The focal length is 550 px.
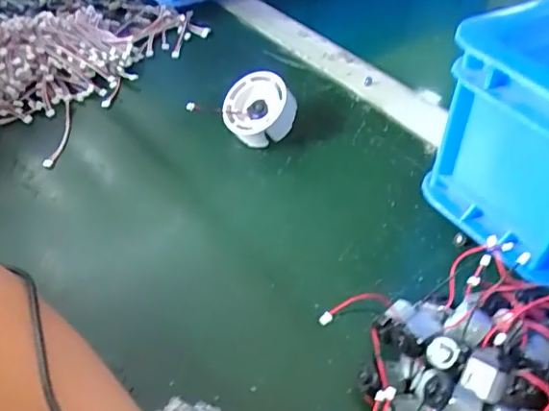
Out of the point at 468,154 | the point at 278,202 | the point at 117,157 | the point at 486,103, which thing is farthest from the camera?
the point at 117,157

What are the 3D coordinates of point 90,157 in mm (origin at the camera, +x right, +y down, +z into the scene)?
(-151, -39, 454)

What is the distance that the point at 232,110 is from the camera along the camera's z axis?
44.7cm

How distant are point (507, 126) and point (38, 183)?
350mm

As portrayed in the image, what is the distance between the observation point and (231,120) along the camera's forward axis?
0.443 meters

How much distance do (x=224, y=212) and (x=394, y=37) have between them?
0.462m

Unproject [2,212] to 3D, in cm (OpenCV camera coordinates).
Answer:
(-23.0, 0.6, 46.6)

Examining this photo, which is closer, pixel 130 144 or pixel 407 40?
pixel 130 144

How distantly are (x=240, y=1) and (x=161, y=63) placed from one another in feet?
0.432

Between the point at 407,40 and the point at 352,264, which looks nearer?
the point at 352,264

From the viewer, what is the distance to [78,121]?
481 millimetres

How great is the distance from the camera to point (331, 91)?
0.495m

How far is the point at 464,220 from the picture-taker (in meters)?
0.353

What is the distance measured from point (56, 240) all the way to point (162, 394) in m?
0.198

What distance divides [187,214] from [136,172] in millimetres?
63

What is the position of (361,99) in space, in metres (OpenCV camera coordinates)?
(0.077, -0.094, 0.484)

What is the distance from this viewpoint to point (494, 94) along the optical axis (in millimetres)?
298

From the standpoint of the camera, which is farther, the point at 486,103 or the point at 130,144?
the point at 130,144

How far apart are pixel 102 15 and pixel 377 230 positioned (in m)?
0.384

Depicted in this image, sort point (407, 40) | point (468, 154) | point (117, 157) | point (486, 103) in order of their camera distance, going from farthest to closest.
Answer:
point (407, 40)
point (117, 157)
point (468, 154)
point (486, 103)

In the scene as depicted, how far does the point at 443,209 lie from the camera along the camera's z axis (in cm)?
35.4

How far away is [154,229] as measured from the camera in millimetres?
421

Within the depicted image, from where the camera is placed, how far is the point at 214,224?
0.416 metres
